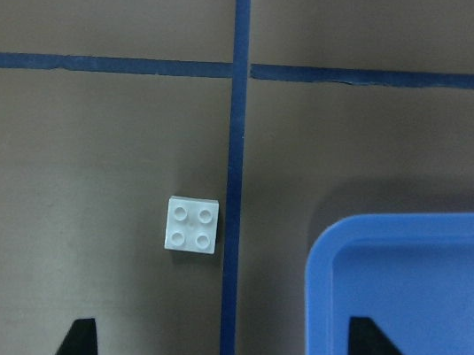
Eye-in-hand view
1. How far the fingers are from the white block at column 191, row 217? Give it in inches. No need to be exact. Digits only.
4
